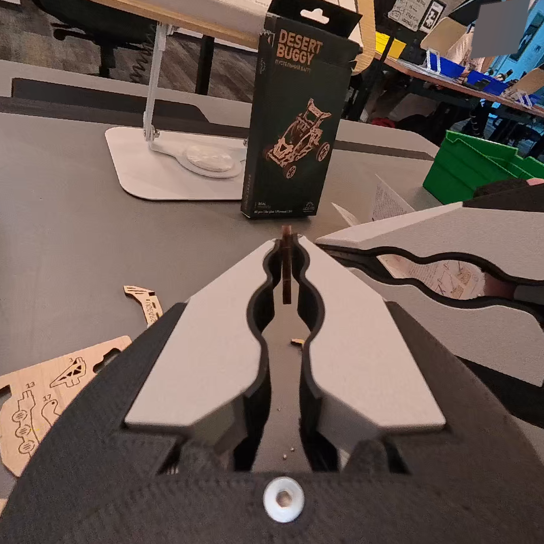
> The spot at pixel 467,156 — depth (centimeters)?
52.9 cm
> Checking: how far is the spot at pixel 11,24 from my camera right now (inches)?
102.3 in
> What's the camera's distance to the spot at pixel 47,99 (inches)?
17.5 in
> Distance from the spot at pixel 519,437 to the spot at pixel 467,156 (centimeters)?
59.0 cm
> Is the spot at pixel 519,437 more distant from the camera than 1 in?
yes
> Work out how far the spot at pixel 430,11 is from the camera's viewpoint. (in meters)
3.229 m
